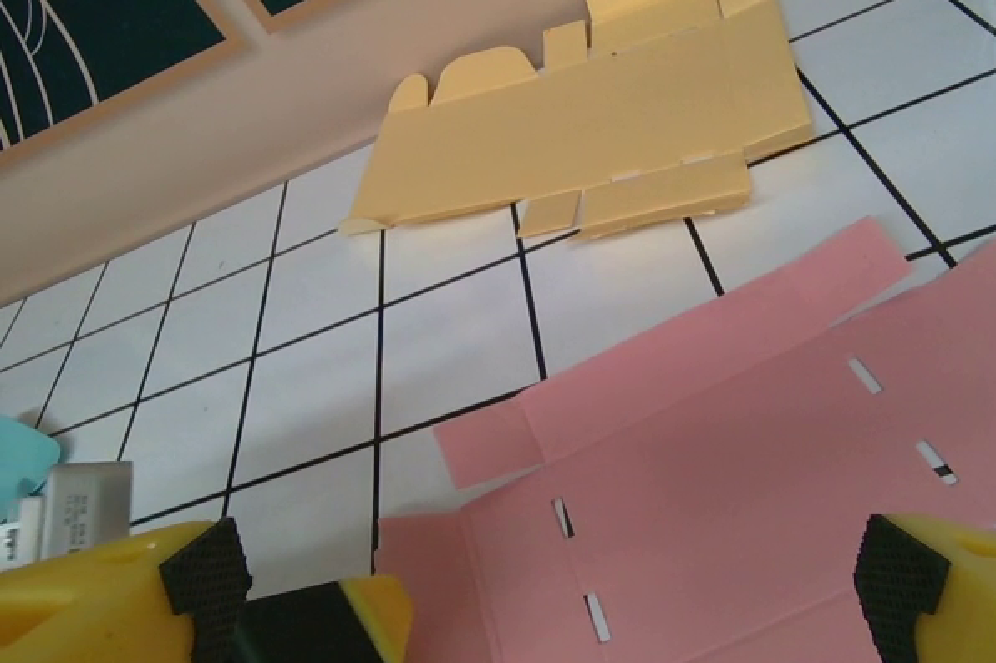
### Where does the pink box @ (752, 438) sit laterally compared with the fingertips?
[a] 3.6 inches to the right
[b] 3.6 inches to the left
a

### How far forward along the gripper's pointing direction does the pink box @ (752, 438) sit relative to the gripper's fingertips?
[a] 11.4 inches
[b] 36.2 inches
[c] 6.4 inches
[d] 20.3 inches
c

